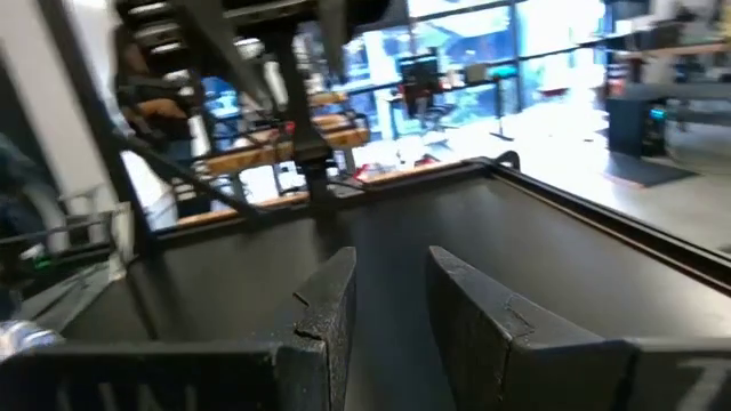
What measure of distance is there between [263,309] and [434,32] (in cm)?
346.7

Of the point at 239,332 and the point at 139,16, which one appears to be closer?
the point at 139,16

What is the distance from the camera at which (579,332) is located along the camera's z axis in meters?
0.062

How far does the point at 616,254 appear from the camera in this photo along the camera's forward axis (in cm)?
37.7

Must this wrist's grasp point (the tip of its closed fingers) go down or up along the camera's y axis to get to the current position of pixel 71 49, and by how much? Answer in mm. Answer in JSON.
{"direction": "up", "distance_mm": 271}

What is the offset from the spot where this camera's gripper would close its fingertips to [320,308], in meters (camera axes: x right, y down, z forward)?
(-0.019, 0.001, -0.040)

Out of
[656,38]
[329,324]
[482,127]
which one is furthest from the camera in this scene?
[482,127]

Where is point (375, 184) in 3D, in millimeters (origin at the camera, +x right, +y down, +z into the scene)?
(19, -36, 694)

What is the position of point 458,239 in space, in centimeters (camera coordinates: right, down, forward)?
(11.7, 4.4, 46.5)

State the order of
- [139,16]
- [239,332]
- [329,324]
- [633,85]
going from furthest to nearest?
[633,85] > [239,332] > [139,16] > [329,324]

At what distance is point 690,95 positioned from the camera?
7.535ft

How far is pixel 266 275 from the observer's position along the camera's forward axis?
46.5 cm

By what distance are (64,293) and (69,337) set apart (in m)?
0.146

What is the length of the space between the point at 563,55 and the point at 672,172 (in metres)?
1.689

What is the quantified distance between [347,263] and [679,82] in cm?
316.3

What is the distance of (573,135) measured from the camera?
326.3 cm

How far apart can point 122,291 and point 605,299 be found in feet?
1.835

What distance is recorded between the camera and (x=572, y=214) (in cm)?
47.3

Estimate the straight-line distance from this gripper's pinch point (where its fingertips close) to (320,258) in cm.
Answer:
38.2

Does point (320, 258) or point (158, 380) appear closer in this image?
point (158, 380)

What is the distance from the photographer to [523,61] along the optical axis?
3427mm

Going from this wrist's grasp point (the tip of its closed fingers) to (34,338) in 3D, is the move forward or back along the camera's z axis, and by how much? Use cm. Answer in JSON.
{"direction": "forward", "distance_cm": 11.9}

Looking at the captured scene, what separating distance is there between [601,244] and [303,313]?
1.389ft

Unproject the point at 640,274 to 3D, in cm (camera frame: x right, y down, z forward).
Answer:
(25.5, 6.6, 34.1)

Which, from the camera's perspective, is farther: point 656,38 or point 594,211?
point 656,38

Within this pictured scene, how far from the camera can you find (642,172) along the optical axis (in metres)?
2.299

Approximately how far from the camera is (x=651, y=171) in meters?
2.293
